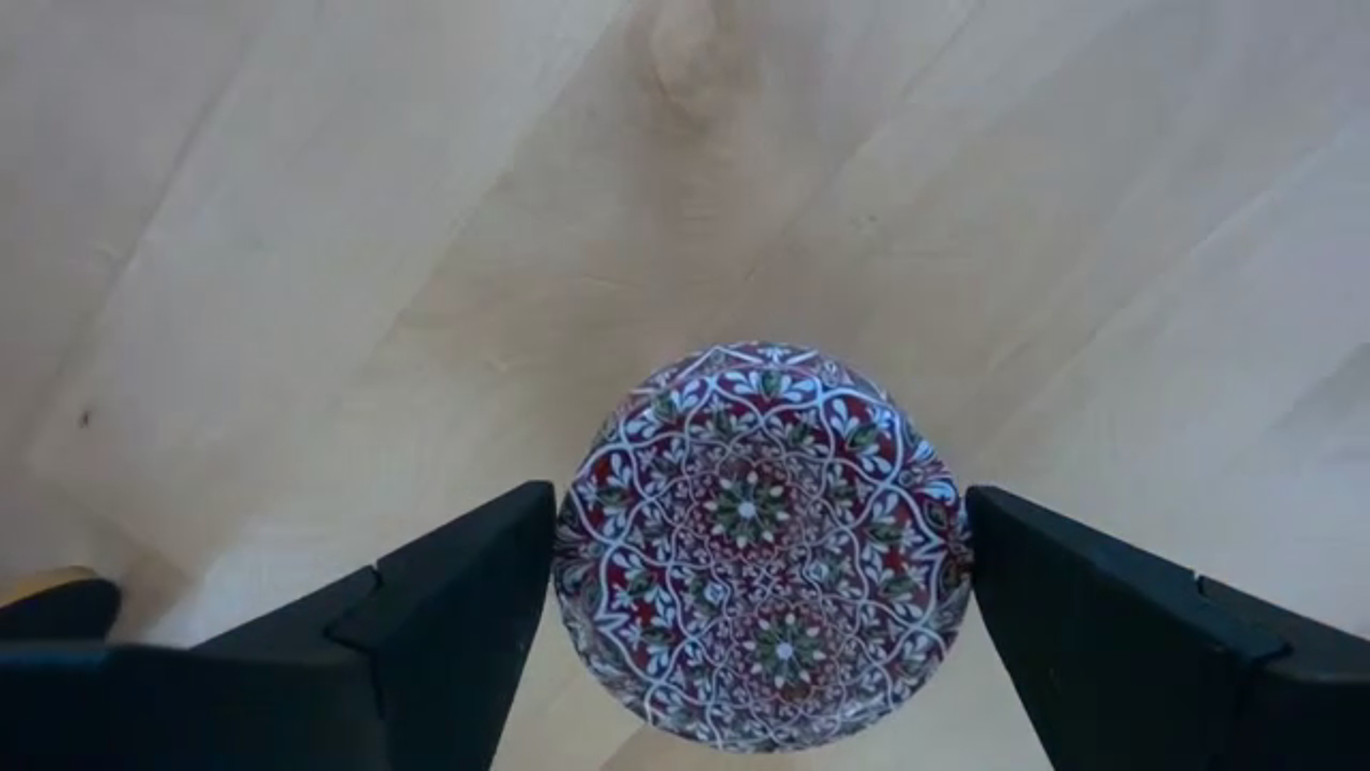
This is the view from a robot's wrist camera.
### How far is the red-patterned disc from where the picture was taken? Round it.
Approximately 0.10 m

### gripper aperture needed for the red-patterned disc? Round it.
Approximately 0.06 m

